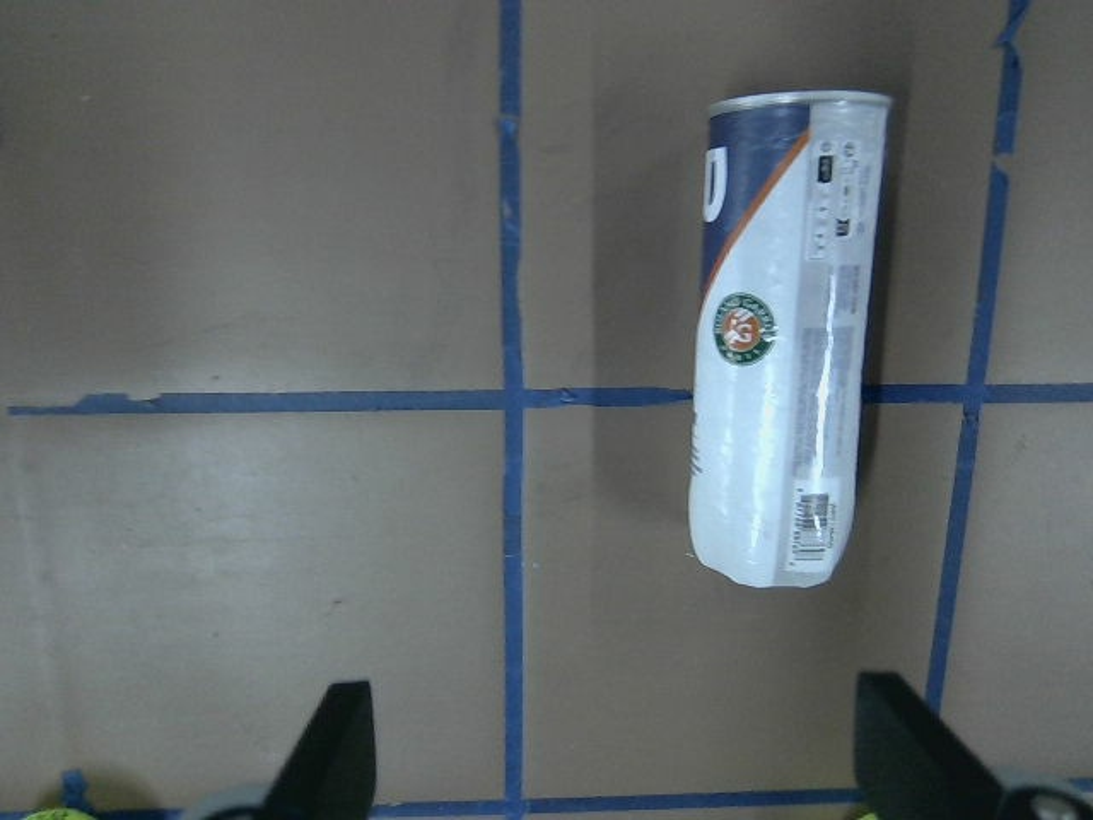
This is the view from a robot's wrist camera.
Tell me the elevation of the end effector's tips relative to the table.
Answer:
I'd estimate 250 mm.
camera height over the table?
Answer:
The camera is at 392 mm.
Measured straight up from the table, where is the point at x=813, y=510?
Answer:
It's 72 mm up.
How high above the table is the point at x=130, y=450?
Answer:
Its height is 0 mm.
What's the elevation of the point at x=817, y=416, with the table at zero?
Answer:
It's 71 mm up.
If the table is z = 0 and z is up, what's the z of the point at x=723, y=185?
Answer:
It's 51 mm up.
